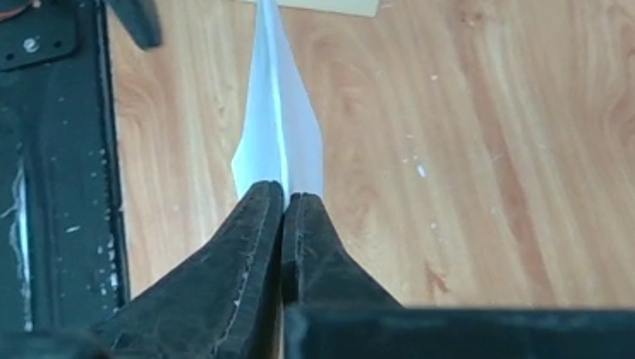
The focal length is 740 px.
Say the depth of the surface at [136, 310]. [inches] Digits only.
=> 3.5
Could you tell me how far apart the surface at [136, 310] and the surface at [489, 176] really are? [inches] Digits only.
=> 17.0
How far off is the surface at [40, 229] from whoever took this picture? [inches] Digits only.
=> 20.9
Could you figure out which of the surface at [489, 176] and the surface at [205, 260] is farther away?
=> surface at [489, 176]
How far does the surface at [483, 289] lie from the point of view of this shot? [inches] Digits only.
=> 18.8
How far is the surface at [79, 275] from me, looking through this camera? [inches] Digits only.
=> 20.4
how far away is the surface at [568, 52] from the camera in this shot
[inches] Digits only.
=> 20.3
How far would I have to move to get from the surface at [40, 229] to the surface at [205, 260] in a straight line? [inches] Digits only.
=> 18.2
